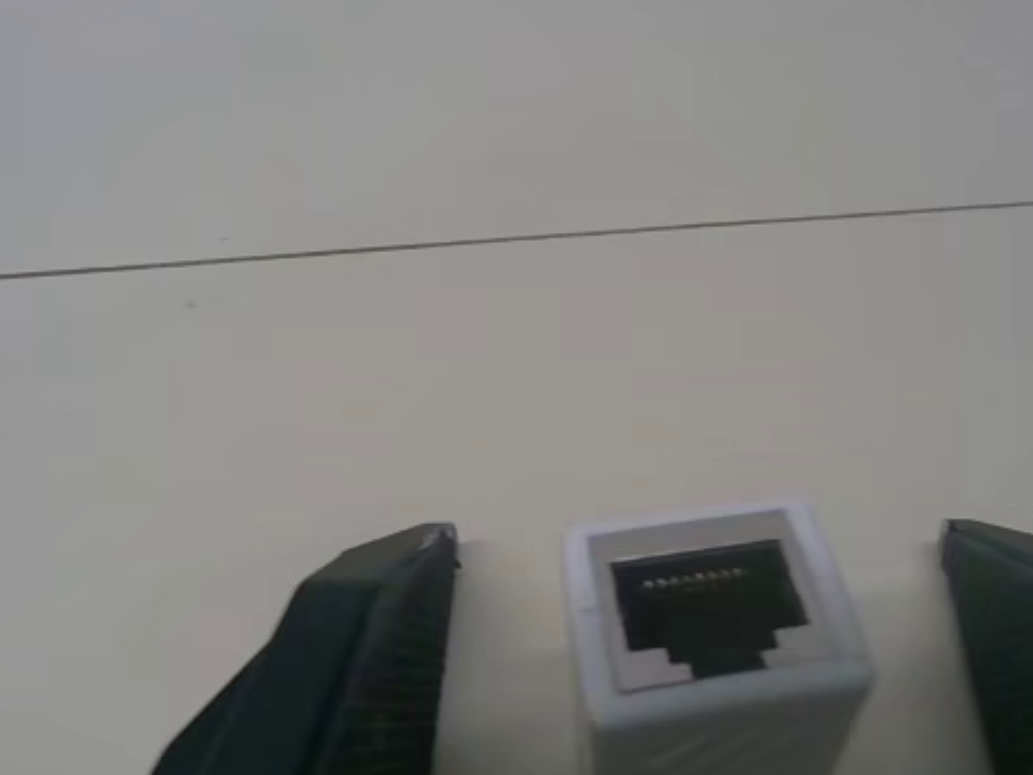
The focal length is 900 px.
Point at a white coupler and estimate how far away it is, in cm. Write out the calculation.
Position in the image: (714, 685)
Endpoints: (580, 712), (868, 682)
Span in the image = √((868 − 580)² + (712 − 682)²) = 290 px
Real span ≈ 2.2 cm
Depth = focal length × real span ÷ span in the image = 900 × 2.2 ÷ 290 = 6.8 cm
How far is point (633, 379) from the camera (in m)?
0.125
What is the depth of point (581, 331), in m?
0.131
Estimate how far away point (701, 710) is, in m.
0.068
